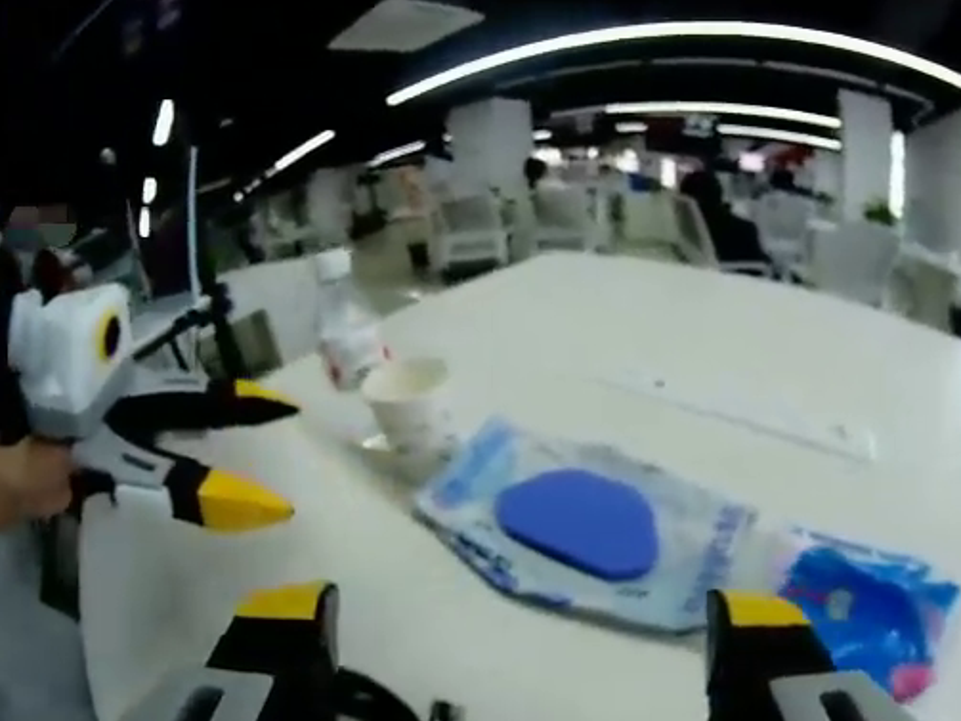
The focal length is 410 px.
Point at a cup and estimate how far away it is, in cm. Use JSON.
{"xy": [409, 400], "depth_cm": 26.6}
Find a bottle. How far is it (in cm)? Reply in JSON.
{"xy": [350, 347], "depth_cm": 30.6}
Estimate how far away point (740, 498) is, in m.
0.26
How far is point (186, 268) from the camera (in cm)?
42.4
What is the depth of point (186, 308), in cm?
43.1
